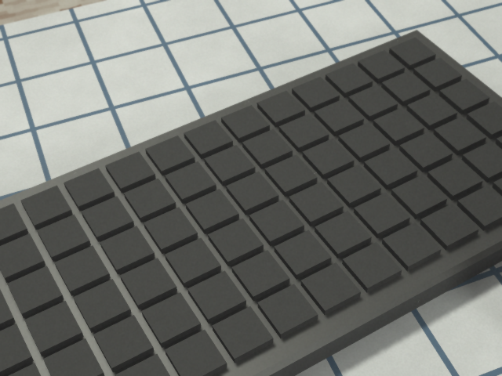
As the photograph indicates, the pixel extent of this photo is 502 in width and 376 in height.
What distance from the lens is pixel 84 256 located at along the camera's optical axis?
1.023ft

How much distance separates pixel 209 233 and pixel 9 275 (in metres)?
0.08

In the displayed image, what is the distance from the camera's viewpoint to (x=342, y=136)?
0.35m

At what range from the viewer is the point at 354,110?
0.36 m

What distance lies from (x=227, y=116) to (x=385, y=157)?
7.4 cm

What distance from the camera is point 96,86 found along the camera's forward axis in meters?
0.41

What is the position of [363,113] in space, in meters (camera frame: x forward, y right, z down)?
(0.366, 0.051, -0.034)

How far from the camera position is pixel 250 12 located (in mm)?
448

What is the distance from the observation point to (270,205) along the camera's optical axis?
327 mm

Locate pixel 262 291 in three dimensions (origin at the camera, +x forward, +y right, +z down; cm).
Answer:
(29.9, 0.4, 3.9)

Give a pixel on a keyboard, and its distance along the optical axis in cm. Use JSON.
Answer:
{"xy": [260, 226], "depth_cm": 32.0}

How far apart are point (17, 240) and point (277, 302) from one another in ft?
0.35

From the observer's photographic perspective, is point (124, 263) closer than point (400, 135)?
Yes

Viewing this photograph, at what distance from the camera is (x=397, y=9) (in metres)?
0.45

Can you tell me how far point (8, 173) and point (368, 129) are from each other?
16.4 centimetres

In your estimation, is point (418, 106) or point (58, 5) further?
point (58, 5)

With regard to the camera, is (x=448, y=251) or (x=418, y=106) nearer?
(x=448, y=251)

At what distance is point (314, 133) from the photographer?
0.36m
